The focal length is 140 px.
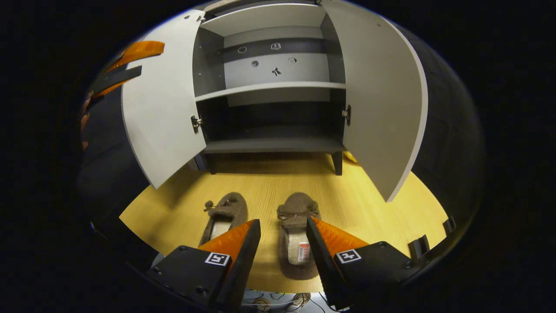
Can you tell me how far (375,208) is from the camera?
292 mm

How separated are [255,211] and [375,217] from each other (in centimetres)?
32.0

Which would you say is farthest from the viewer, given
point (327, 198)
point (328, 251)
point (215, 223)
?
point (327, 198)

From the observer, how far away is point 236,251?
0.08 metres

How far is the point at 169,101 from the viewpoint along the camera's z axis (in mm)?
248

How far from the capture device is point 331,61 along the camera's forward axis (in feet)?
1.29

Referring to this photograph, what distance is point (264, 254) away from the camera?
222mm

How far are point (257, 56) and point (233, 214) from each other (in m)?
0.70

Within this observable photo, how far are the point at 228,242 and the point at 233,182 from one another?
0.38 m

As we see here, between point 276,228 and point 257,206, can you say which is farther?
point 257,206

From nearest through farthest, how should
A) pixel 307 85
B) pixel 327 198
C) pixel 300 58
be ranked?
pixel 307 85
pixel 327 198
pixel 300 58

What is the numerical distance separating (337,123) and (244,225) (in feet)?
1.44

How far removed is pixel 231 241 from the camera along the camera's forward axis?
3.61 inches

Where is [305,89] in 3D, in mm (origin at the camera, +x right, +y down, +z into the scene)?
(116, -352, 533)

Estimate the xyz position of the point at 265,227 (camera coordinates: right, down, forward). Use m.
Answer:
(-0.033, 0.177, 0.288)

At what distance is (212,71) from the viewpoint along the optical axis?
419 mm

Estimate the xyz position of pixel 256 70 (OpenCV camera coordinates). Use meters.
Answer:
(-0.106, -0.464, 0.504)

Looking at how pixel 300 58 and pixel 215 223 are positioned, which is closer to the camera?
pixel 215 223

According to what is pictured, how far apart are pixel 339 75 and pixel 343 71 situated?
0.152 ft

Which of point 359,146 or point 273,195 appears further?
point 273,195

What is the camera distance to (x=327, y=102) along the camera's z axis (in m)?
0.55

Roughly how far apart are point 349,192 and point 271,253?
287 mm

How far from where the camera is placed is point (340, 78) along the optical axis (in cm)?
35.7
